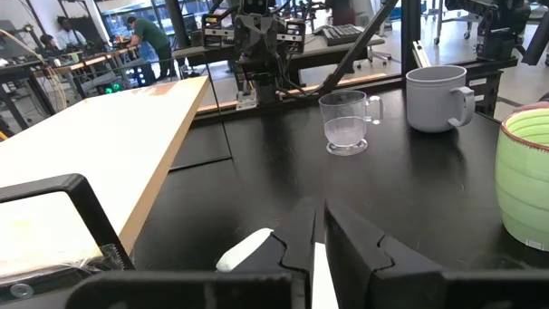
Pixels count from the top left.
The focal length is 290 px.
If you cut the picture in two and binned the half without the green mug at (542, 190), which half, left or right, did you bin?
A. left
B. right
A
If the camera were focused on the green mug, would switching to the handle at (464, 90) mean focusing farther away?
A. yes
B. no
A
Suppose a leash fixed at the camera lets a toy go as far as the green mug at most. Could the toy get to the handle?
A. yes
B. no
B
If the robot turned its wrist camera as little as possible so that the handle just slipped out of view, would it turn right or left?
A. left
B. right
A
